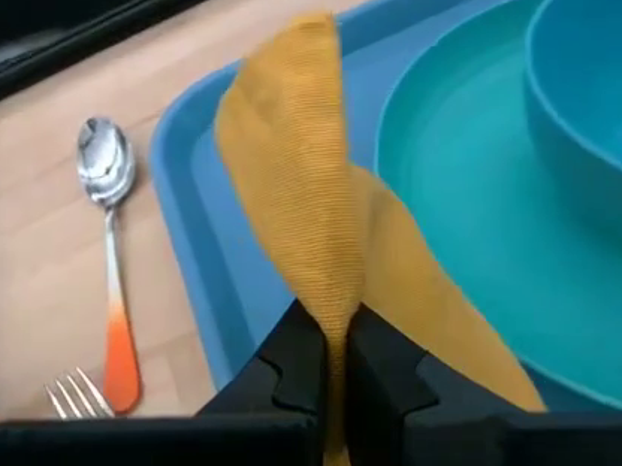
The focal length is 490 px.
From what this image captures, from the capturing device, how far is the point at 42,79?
44.6 centimetres

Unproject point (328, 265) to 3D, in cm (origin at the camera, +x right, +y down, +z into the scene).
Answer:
(0.3, 0.6, 9.1)

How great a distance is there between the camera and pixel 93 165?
1.067 feet

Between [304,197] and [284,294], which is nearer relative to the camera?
[304,197]

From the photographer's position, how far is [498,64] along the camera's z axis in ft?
0.99

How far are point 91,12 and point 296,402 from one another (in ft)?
1.77

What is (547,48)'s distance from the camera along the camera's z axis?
0.22 metres

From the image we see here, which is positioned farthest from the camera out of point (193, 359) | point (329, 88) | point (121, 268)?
point (121, 268)

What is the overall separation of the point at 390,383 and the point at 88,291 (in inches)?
10.82

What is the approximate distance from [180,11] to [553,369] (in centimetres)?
42.8

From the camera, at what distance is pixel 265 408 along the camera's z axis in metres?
0.06

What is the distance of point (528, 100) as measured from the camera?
0.670 feet

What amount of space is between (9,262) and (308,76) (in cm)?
31.8

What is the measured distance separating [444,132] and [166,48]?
0.889 feet

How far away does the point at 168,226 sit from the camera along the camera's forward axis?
28.3 centimetres

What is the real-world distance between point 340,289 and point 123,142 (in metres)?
0.29

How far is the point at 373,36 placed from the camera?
35.2 centimetres

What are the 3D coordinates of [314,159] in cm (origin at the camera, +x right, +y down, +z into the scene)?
(0.1, -1.4, 9.2)

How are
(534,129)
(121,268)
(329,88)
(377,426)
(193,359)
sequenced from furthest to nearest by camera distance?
(121,268) > (193,359) > (534,129) > (329,88) > (377,426)

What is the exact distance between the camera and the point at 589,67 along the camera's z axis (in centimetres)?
24.1

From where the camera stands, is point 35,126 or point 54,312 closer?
point 54,312

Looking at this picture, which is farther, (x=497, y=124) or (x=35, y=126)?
(x=35, y=126)

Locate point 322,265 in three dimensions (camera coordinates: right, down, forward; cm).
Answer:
(0.2, 0.6, 9.1)
